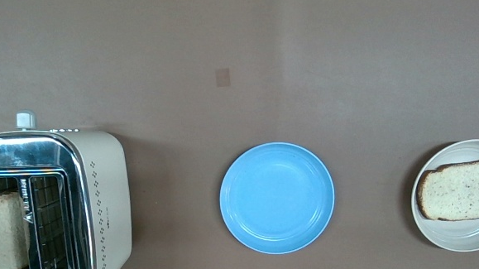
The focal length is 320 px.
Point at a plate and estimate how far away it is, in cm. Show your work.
Location: (277, 196)
Endpoints: (220, 198), (333, 198)
Size in pixels = 333 - 220 = 113 px
Real size ~ 19.7 cm
Distance from the camera = focal length * real size / size in pixels = 320 * 19.7 / 113 = 55.8 cm
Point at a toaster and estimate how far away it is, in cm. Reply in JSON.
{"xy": [67, 173], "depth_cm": 39.4}
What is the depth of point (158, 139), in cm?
56.6
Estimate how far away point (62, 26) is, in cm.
53.8
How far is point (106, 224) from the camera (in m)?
0.46
